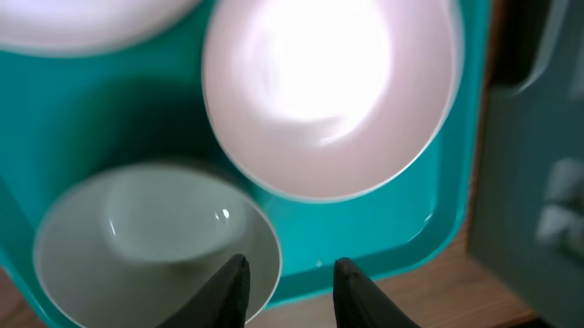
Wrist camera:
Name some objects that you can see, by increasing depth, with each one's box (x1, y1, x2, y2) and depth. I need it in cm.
white bowl: [0, 0, 200, 56]; 14.0 cm
teal tray: [0, 0, 490, 327]; 16.5 cm
white bowl: [203, 0, 463, 201]; 18.1 cm
white bowl: [34, 164, 282, 327]; 19.5 cm

